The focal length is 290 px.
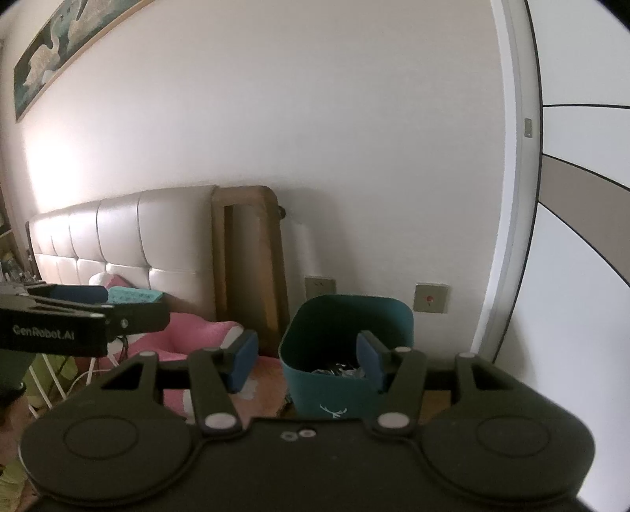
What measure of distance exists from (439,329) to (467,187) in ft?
1.23

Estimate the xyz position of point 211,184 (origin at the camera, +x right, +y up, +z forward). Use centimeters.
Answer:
(-24.3, 22.9, 71.3)

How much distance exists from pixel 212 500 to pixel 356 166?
2.046ft

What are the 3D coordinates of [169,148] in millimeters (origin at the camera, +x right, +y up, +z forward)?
(-373, 341, 699)

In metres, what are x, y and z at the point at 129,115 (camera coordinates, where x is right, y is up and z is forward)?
(-0.532, 0.478, 0.682)

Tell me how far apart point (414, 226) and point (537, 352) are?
374 millimetres

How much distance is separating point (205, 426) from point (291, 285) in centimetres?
73.7

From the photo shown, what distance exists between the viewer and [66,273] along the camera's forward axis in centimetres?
100.2

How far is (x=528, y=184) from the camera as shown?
1.369 feet

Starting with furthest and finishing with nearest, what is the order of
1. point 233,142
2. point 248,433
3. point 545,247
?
point 233,142 → point 545,247 → point 248,433

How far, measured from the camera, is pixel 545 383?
338 mm

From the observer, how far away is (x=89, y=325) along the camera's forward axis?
0.313ft

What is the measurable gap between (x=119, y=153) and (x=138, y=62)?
30.5 cm

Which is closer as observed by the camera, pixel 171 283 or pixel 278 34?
pixel 278 34

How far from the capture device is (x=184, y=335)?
66.0 cm

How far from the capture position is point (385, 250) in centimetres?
65.9

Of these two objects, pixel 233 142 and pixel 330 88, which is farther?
pixel 233 142

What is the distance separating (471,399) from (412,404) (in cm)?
1.6

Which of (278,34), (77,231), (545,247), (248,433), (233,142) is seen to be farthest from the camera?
(77,231)

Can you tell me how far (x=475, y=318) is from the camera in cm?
65.7

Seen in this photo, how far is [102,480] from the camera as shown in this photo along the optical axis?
0.03m

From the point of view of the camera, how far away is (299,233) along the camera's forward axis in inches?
27.95

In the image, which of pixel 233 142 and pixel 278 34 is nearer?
pixel 278 34
